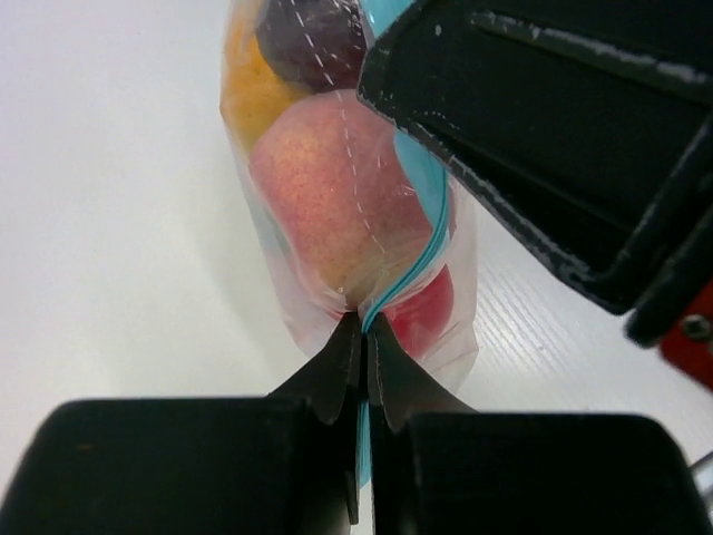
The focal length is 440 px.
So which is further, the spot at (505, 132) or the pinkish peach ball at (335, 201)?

the pinkish peach ball at (335, 201)

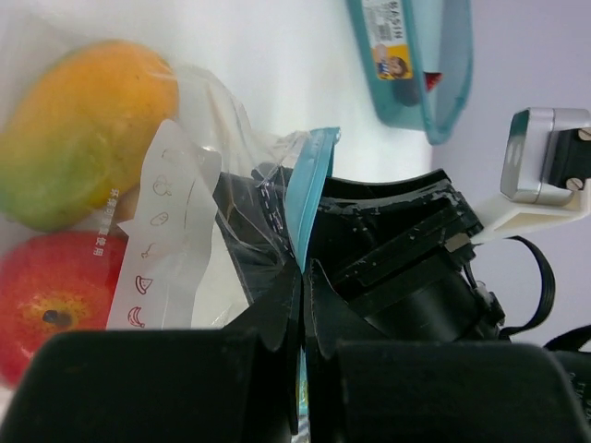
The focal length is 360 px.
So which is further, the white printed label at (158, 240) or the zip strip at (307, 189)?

the white printed label

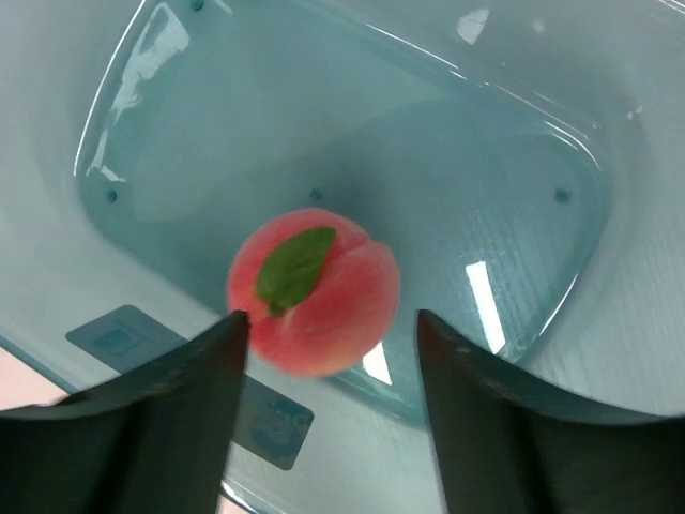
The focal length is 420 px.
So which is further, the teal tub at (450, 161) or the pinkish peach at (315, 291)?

the teal tub

